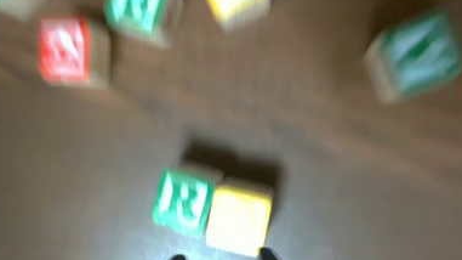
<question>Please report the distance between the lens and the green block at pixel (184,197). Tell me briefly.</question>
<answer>Looks like 0.210 m.</answer>
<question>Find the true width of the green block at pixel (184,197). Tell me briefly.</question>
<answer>I'd estimate 0.029 m.</answer>
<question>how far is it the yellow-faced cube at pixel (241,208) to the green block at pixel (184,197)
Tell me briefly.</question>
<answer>~0.031 m</answer>
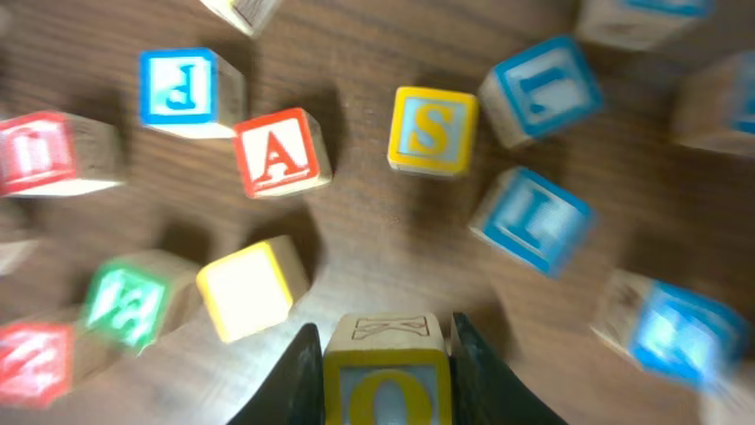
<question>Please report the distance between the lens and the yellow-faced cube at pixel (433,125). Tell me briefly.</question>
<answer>Looks like 0.147 m.</answer>
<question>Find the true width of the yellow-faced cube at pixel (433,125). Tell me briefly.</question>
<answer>I'd estimate 0.031 m.</answer>
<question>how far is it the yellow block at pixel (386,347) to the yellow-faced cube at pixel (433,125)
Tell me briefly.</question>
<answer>~0.093 m</answer>
